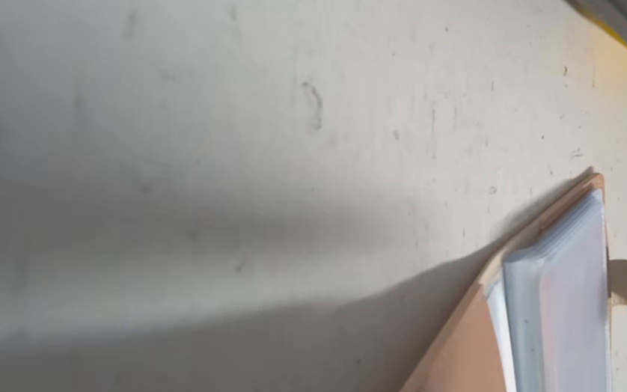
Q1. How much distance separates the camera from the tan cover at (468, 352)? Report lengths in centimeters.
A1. roughly 13.1 cm

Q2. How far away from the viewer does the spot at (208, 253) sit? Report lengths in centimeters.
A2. roughly 8.6 cm

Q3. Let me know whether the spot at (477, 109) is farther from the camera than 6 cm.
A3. yes

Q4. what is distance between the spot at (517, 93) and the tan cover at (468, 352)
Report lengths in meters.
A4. roughly 0.072 m

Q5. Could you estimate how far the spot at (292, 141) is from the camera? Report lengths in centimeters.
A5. roughly 9.2 cm

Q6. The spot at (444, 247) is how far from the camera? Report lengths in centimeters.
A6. roughly 12.5 cm

